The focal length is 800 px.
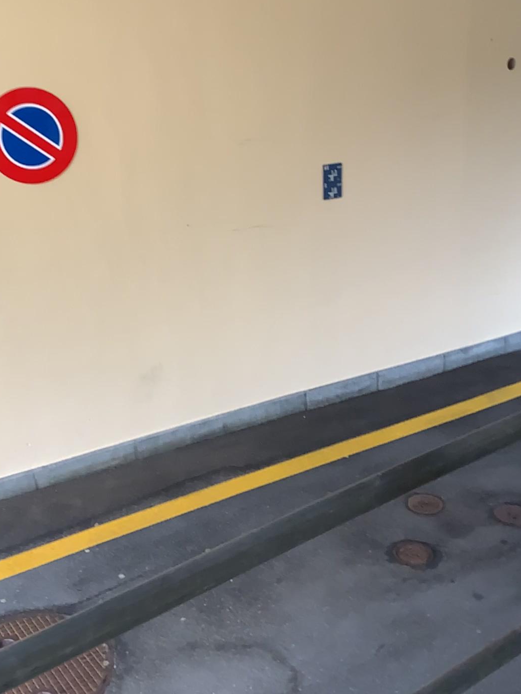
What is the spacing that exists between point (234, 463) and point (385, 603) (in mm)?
1589

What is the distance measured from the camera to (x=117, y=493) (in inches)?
184

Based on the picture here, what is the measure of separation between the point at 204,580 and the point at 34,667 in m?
0.20

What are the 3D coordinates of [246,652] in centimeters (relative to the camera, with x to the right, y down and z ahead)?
(-6, 129, 344)

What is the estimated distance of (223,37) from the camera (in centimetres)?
448

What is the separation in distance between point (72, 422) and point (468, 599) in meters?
2.42

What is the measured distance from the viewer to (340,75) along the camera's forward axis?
16.0ft

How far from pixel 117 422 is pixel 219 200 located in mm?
1502

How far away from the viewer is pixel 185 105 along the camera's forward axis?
4.50 m

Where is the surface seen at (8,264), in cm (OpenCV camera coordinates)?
(-137, -45, 428)

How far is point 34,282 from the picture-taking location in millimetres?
4385

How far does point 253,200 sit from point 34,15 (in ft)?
5.46

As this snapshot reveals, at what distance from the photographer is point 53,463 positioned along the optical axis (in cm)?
478

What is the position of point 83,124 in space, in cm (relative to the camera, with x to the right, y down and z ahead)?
(-96, -121, 424)

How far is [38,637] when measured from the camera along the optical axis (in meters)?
0.89

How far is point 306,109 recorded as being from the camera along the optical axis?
16.0 feet

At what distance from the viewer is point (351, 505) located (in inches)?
43.5

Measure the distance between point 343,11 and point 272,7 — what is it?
1.54 ft
